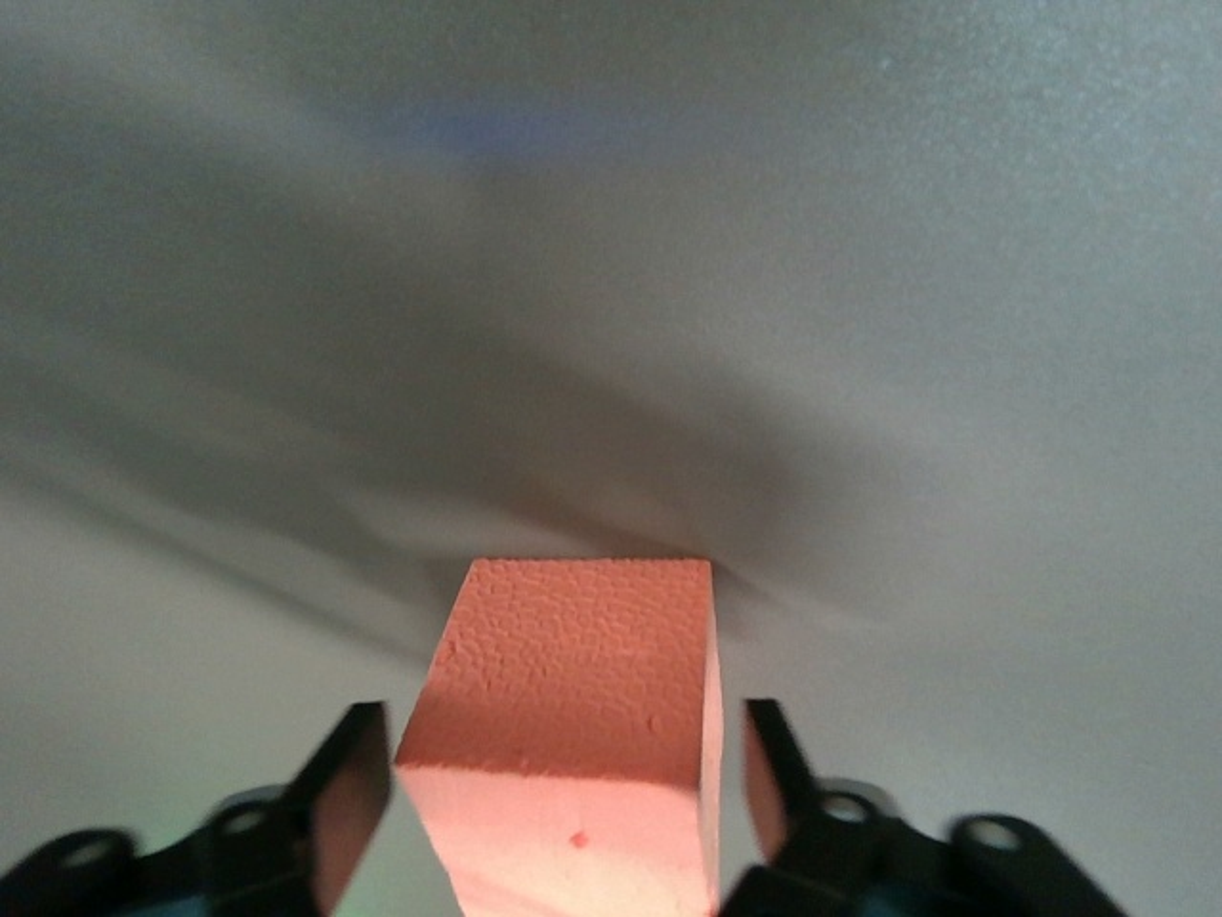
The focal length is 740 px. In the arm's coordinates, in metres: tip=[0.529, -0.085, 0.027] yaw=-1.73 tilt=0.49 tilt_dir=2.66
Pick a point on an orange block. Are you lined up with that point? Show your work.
Orange block: at (575, 726)
Going straight down, the gripper lands at: (567, 730)
Offset right in the image ≈ 0.006 m
Offset up in the image ≈ 0.023 m
Image right, in the arm's axes = (cos(yaw), sin(yaw)) = (cos(-1.73), sin(-1.73)) = (-0.159, -0.987)
Image up, in the arm's axes = (-sin(yaw), cos(yaw)) = (0.987, -0.159)
Move = offset right × image right + offset up × image up = 0.006 × (-0.159, -0.987) + 0.023 × (0.987, -0.159) = (0.022, -0.010) m
New position = tip + move = (0.529, -0.085) + (0.022, -0.010) = (0.551, -0.095) m
Length of the move = √(0.022² + (-0.010)²) = 0.024 m
Lined up (within 0.02 m)? 0.024 ≥ 0.02, so no
